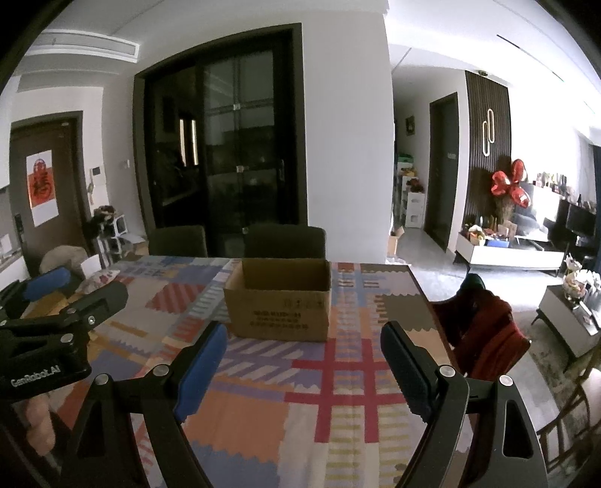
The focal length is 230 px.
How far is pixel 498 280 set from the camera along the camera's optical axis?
74.11 inches

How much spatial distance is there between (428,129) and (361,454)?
3.880 m

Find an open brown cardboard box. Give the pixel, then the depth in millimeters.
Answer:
(280, 304), 477 millimeters

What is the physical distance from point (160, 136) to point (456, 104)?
10.772 feet

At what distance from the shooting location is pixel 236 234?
6.229 ft

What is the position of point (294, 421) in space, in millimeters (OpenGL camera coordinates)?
(-17, -292, -340)

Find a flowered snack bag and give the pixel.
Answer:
[99, 280]

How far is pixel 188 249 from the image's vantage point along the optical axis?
1068mm

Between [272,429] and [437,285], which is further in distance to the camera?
[437,285]

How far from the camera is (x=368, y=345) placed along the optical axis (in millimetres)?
507

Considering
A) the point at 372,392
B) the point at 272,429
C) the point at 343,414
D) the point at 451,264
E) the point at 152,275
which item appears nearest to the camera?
the point at 272,429

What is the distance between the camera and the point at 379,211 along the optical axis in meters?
1.561

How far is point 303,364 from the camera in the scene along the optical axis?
46.7cm

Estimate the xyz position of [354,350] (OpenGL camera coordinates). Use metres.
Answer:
(0.116, -0.212, -0.496)

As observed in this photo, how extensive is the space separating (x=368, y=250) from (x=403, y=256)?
112.9 centimetres

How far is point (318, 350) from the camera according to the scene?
0.504 meters

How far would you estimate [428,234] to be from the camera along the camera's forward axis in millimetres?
3265

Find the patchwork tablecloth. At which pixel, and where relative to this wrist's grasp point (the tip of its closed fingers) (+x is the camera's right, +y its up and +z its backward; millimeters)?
[255, 413], offset (-90, -251, -225)

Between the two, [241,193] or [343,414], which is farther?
[241,193]

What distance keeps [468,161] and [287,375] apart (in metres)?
2.647
